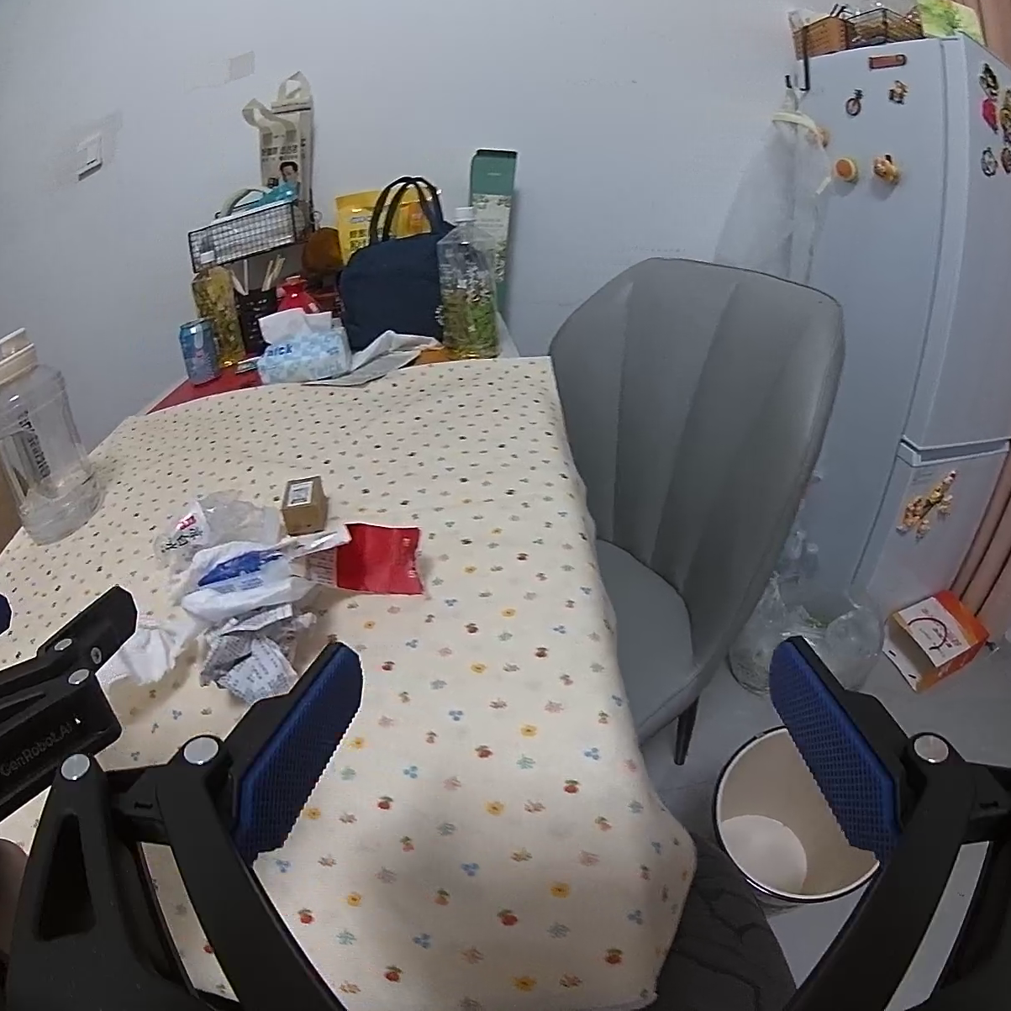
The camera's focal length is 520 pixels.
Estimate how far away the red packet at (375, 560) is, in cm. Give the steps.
Physical size ≈ 4.5 cm
Edges: (373, 593), (379, 526)
Size in pixels = √((379 − 373)² + (593 − 526)²) = 67 px
Depth = focal length × physical size ÷ size in pixels = 520 × 4.5 ÷ 67 = 34.9 cm
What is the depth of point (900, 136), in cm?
65.3
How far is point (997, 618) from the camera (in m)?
1.00
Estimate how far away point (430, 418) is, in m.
0.56
